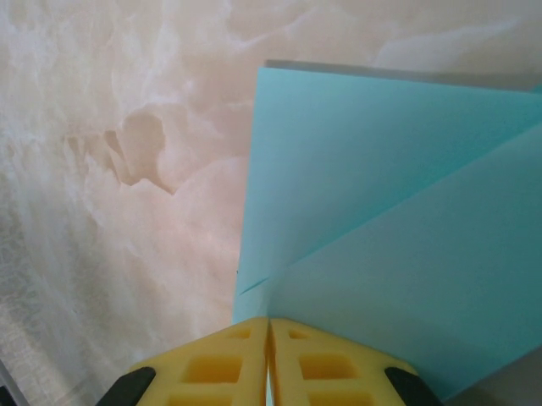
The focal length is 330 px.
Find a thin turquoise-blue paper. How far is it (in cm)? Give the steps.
Position in the image: (349, 148)
Edge pixels: (244, 221), (521, 248)
Apparent size = √((521 − 244)² + (248 − 221)²) = 278 px
Real size ≈ 6.0 cm
Distance = focal length × real size ÷ apparent size = 330 × 6.0 ÷ 278 = 7.1 cm
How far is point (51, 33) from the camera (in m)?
0.145
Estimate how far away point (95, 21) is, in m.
0.121
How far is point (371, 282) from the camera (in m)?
0.070
